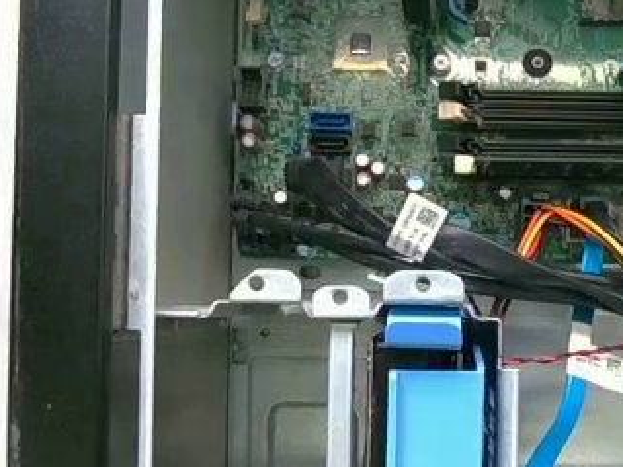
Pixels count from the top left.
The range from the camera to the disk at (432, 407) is 16.3 cm.
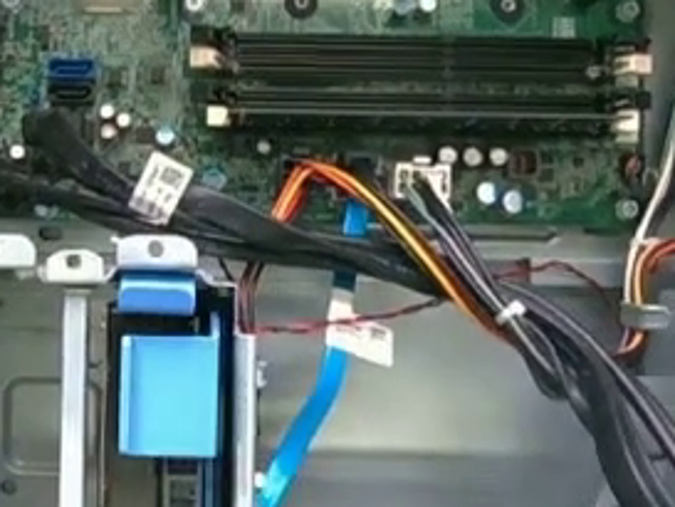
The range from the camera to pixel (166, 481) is 21.4 cm.
